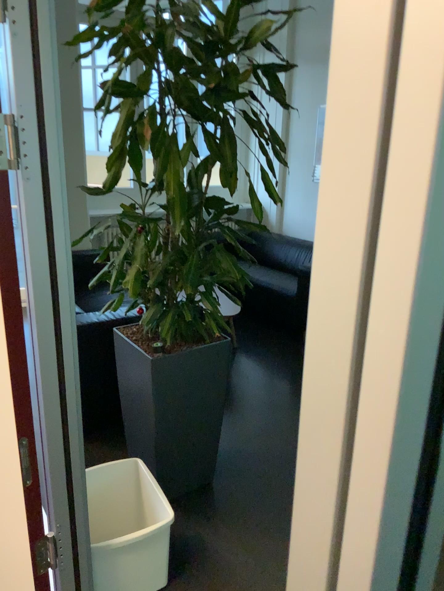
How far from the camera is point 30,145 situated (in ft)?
3.62

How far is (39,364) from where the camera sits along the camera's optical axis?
4.13 ft

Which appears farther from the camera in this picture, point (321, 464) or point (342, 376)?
point (321, 464)

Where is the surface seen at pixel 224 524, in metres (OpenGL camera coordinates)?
(0.01, -1.00, -2.08)

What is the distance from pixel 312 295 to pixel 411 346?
3.4 inches

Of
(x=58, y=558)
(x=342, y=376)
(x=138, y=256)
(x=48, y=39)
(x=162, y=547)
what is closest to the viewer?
(x=342, y=376)

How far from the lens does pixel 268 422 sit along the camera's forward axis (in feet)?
9.22

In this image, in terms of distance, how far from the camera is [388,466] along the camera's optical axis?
35 cm

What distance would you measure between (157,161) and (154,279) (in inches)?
20.9

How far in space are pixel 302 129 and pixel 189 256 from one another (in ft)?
11.5

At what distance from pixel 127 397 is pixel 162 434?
0.89 ft

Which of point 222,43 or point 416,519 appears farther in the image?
point 222,43

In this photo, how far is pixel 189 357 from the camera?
2029 mm

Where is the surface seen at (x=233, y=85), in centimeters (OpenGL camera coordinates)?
(5, 75, -181)

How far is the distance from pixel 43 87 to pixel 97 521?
5.14 ft

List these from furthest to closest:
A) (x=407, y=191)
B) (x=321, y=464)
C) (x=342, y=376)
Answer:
(x=321, y=464) → (x=342, y=376) → (x=407, y=191)

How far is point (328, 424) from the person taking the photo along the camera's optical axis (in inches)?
15.5

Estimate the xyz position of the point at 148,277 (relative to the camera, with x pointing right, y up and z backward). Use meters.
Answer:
(-0.30, 0.05, -2.05)

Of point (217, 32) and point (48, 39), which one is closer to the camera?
point (48, 39)

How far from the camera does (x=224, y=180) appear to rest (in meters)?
1.85

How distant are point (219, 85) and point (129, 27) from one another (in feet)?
1.23

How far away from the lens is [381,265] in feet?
1.07

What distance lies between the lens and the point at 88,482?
2.06 m
